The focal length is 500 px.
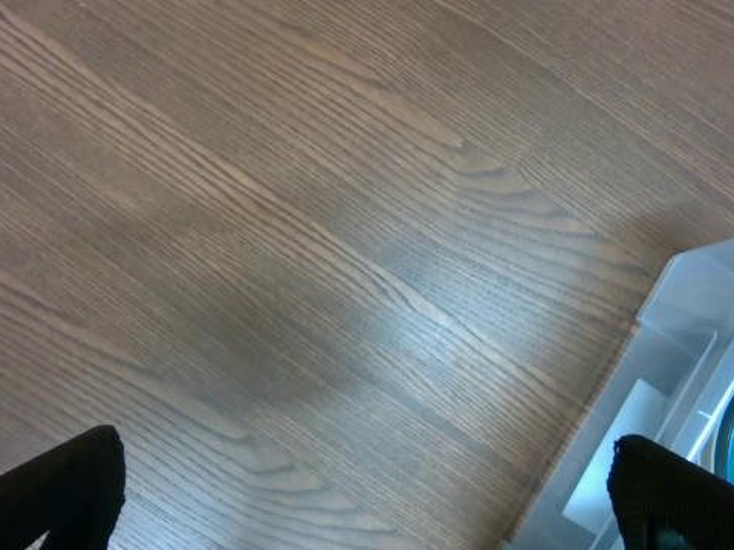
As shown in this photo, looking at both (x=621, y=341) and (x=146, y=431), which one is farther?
(x=621, y=341)

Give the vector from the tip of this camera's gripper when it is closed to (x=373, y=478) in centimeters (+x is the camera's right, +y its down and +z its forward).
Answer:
(0.5, 12.2, 28.4)

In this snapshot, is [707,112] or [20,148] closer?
[20,148]

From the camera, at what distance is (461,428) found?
386 millimetres

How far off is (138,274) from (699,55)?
1.612 ft

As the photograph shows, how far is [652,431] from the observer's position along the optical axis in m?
0.387

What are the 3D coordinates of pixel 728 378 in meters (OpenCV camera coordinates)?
(0.195, 0.056, 0.263)

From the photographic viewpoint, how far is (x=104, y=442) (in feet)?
0.292

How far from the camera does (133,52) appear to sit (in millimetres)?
382

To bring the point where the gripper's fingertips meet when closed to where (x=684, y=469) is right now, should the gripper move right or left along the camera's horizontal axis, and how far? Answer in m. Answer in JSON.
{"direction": "right", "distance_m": 0.049}

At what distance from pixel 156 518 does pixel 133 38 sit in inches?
14.36

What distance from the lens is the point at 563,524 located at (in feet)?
1.262

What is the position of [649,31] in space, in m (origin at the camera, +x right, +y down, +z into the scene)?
(0.237, -0.205, 0.411)

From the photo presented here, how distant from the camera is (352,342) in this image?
38.3 cm

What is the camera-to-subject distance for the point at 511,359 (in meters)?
0.391

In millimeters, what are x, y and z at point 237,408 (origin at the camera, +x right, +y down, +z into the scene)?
(-97, 101, 375)

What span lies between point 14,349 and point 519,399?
38.3cm

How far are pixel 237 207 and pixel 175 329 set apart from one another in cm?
10.4

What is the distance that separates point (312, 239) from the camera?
0.384 meters

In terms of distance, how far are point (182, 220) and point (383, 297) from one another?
16.3 centimetres

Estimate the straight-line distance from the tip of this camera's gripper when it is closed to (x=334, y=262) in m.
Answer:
0.294

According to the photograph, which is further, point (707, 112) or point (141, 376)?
point (707, 112)

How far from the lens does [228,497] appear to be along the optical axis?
0.371 m

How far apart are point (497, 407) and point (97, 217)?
1.114 feet

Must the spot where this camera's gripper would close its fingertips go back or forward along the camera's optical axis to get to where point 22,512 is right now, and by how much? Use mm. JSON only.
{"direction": "back", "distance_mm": 27}
